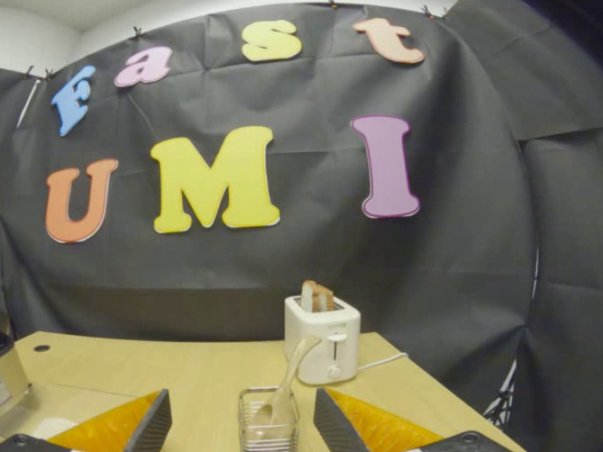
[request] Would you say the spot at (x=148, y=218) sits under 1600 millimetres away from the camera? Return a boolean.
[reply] True
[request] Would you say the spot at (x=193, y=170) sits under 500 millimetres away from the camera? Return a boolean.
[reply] False
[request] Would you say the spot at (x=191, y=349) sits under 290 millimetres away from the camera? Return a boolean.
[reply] False
